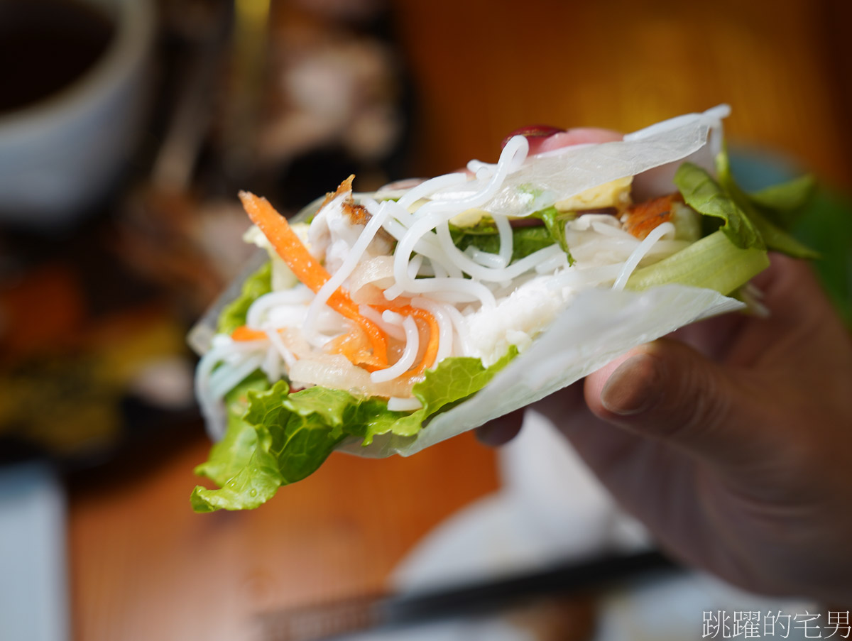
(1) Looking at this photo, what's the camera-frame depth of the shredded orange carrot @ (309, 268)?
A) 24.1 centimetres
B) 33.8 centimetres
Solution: A)
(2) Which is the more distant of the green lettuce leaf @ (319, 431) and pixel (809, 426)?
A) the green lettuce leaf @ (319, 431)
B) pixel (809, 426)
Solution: B)
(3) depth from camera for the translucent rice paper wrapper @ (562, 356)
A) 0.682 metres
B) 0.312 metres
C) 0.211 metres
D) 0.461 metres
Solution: C)
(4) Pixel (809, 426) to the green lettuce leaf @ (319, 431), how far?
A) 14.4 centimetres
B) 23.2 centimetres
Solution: A)
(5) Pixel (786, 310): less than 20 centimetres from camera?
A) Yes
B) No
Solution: B)
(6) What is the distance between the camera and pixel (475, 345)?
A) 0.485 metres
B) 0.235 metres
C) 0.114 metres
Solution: B)
